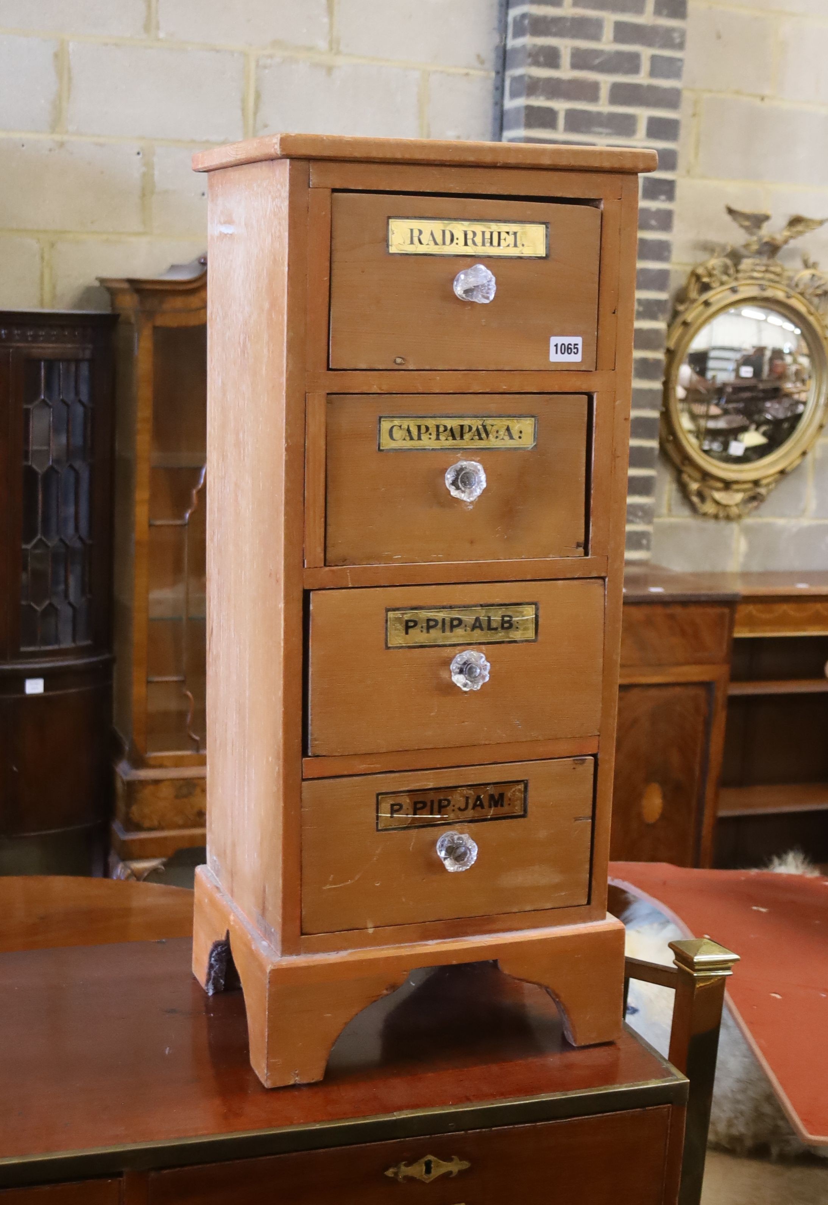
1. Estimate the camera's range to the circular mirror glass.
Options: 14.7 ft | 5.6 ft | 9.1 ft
14.7 ft
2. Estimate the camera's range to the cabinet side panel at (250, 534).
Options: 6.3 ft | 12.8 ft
6.3 ft
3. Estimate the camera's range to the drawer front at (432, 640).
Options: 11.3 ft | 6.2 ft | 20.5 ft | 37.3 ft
6.2 ft
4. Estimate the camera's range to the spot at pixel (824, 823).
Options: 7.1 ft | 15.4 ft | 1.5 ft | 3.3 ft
15.4 ft
